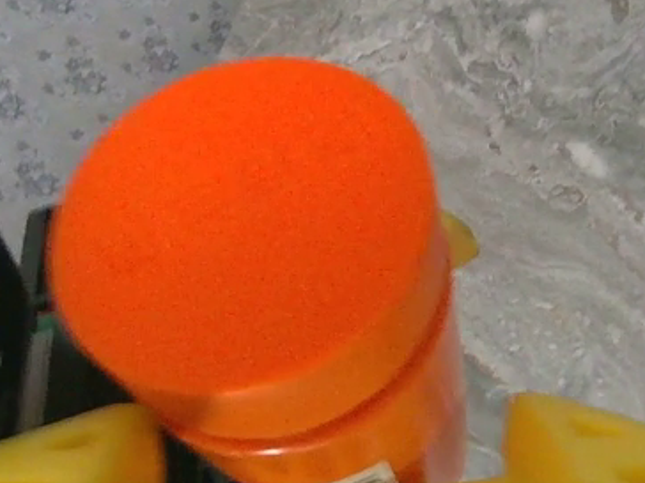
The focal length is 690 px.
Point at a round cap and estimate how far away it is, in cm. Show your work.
Location: (247, 248)
Opposite edges: (131, 390), (387, 96)
Size in the image = √((387 - 131)² + (390 - 96)²) = 390 px
Real size ≈ 4.8 cm
Distance from the camera = focal length × real size / size in the image = 690 × 4.8 / 390 = 8.5 cm
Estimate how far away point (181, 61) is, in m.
0.785
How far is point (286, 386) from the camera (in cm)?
7.2
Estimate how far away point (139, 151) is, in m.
0.090
